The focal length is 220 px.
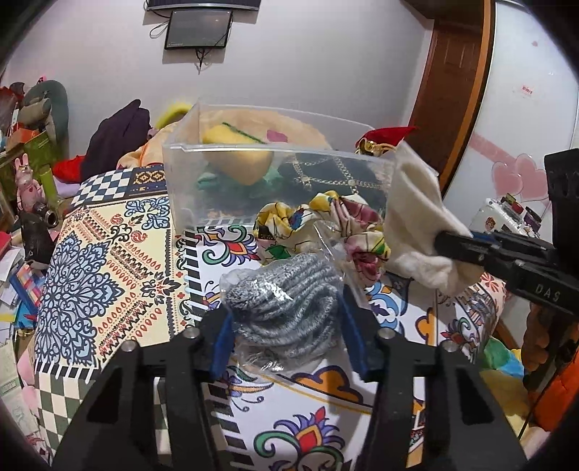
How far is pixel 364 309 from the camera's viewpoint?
3.68 inches

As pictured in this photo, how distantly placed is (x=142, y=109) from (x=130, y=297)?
0.958 m

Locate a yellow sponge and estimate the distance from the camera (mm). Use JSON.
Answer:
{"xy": [235, 159], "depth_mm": 142}

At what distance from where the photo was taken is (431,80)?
149.4 cm

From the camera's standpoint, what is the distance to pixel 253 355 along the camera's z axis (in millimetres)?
104

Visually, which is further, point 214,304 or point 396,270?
point 396,270

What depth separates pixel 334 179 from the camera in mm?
175

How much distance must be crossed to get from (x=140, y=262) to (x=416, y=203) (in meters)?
0.203

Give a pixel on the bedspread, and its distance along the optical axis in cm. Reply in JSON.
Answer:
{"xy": [109, 254], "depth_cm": 13.7}

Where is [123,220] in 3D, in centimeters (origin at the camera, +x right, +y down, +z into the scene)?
(-15.8, -1.3, 16.8)

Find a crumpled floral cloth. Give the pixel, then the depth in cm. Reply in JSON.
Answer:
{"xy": [326, 225], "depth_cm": 13.3}

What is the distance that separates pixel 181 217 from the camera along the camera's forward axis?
0.162 metres

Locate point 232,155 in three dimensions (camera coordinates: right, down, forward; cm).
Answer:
(-3.8, -5.2, 13.9)

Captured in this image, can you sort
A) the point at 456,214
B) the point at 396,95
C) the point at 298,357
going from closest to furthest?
the point at 298,357, the point at 456,214, the point at 396,95

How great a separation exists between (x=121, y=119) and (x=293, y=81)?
1.252 m

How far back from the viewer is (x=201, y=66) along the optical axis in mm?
1065

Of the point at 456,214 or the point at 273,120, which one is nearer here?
the point at 273,120

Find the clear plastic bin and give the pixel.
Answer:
[275,149]

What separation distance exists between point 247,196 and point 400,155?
11.5 centimetres

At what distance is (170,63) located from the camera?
3.148 feet

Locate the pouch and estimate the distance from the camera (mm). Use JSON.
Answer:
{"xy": [416, 207], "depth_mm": 132}

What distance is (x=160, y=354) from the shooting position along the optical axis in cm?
6.3

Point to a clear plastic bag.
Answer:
(286, 304)
